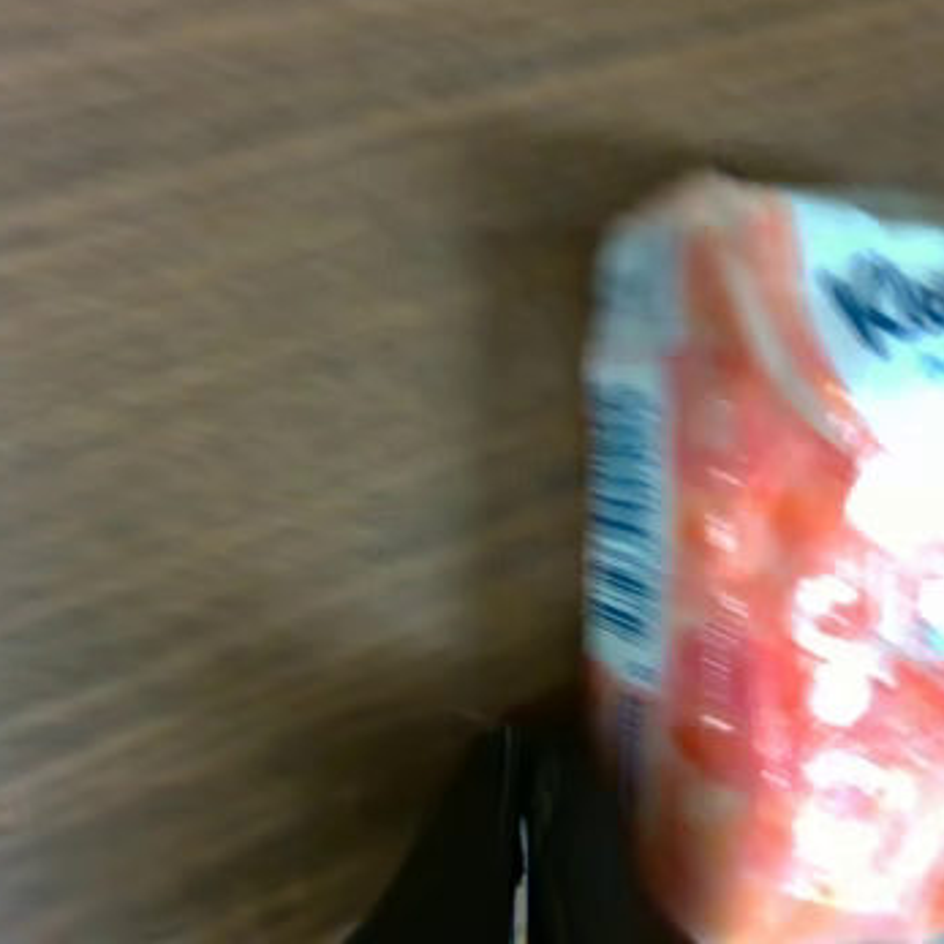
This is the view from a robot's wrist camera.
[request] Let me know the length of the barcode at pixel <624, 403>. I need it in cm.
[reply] Around 3cm long.
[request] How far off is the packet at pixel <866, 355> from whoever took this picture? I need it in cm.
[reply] Around 8cm.
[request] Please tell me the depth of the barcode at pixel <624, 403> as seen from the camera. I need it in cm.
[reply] It's roughly 9cm from the lens.
